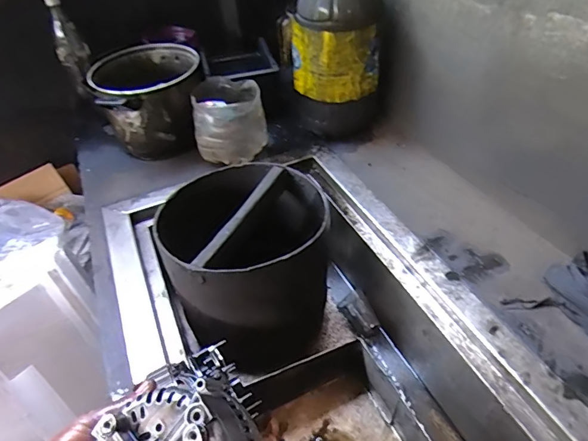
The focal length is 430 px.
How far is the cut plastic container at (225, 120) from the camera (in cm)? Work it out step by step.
Endpoints: (225, 77), (225, 164)
True span: about 20.6 cm
Span in pixels = 164 - 77 = 87 px
Depth = focal length * true span / span in pixels = 430 * 20.6 / 87 = 101.8 cm
